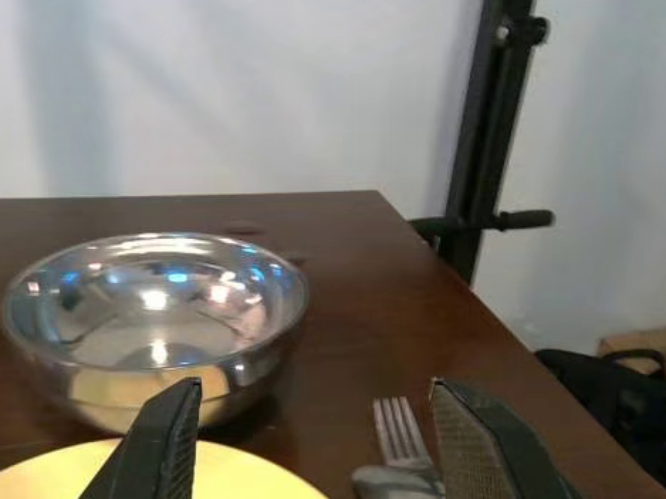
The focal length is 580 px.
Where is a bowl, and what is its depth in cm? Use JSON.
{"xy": [118, 317], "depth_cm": 33.9}
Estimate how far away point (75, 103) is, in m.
0.890
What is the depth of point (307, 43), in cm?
89.2
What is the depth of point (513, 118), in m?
0.795
